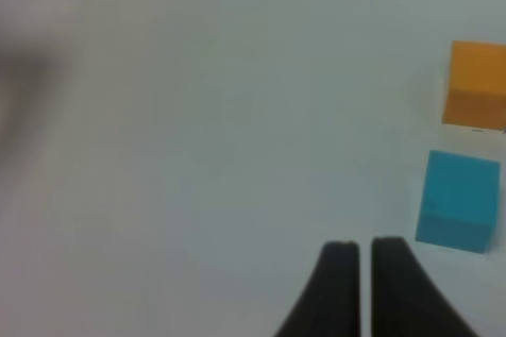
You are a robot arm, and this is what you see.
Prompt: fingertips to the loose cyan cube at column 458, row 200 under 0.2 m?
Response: No

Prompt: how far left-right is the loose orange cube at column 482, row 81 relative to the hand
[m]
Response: 0.088 right

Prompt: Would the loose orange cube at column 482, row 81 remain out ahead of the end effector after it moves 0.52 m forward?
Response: No

